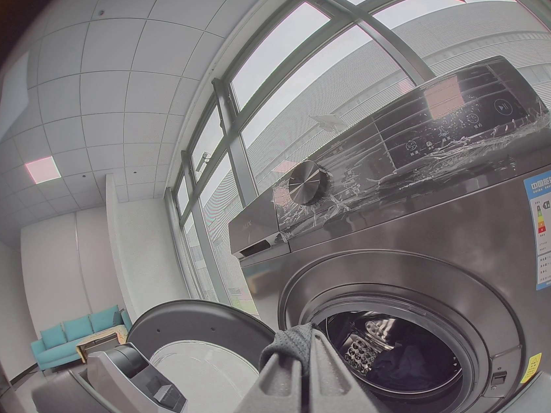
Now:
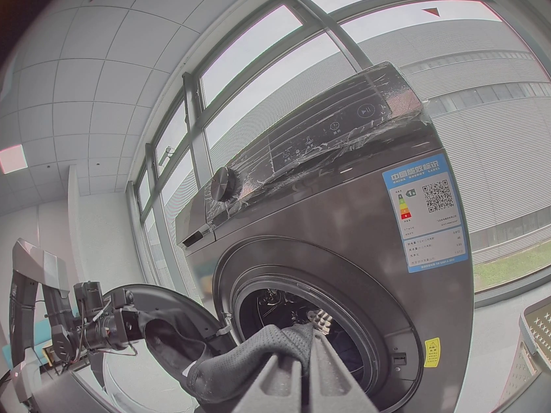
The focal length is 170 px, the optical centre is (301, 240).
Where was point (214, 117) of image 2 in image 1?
[250, 119]
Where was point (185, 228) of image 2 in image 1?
[245, 236]
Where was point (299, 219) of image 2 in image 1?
[427, 229]
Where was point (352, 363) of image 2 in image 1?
[425, 380]
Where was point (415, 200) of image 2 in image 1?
[549, 213]
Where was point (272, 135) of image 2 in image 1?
[382, 122]
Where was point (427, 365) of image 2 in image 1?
[522, 381]
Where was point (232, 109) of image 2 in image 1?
[268, 110]
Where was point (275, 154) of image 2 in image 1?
[393, 145]
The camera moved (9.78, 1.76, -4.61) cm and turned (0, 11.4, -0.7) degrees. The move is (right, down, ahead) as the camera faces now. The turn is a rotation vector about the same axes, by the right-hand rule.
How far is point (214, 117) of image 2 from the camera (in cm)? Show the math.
Same point in image 1: (250, 119)
Lens distortion: too large to triangulate
Depth by eye ≈ 131.8 cm
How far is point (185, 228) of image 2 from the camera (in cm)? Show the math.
Same point in image 1: (245, 236)
Lens distortion: too large to triangulate
Depth by eye ≈ 37.5 cm
